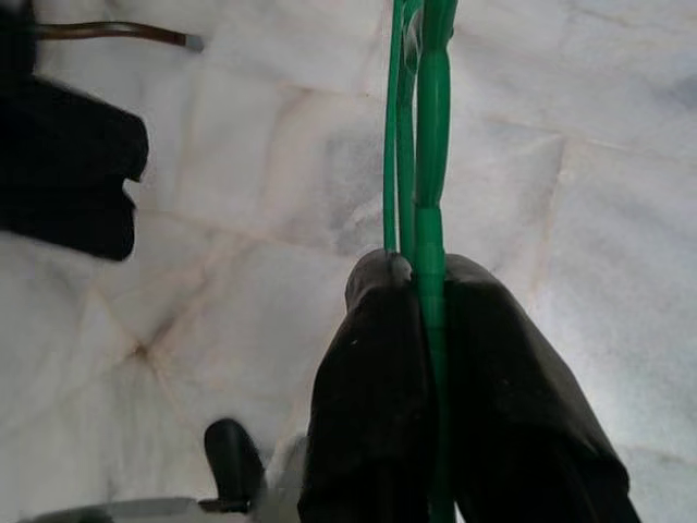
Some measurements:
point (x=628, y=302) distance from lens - 59.0 cm
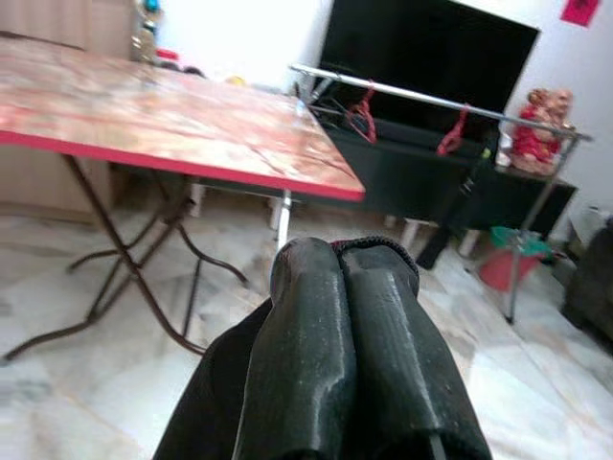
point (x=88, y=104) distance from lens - 68.3 cm
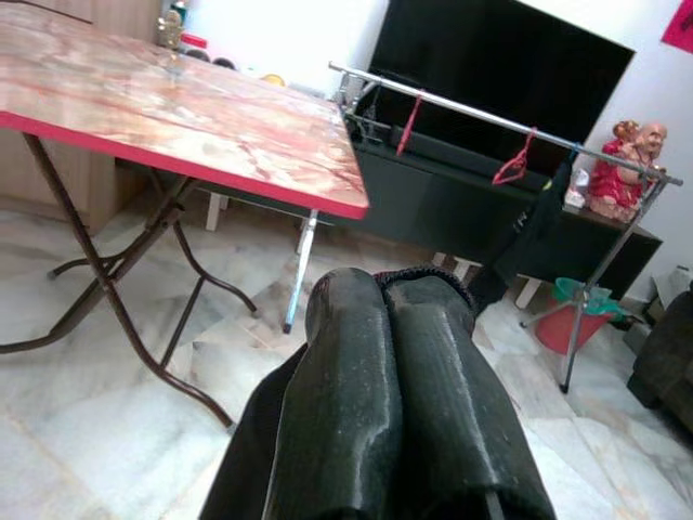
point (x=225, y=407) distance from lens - 109.2 cm
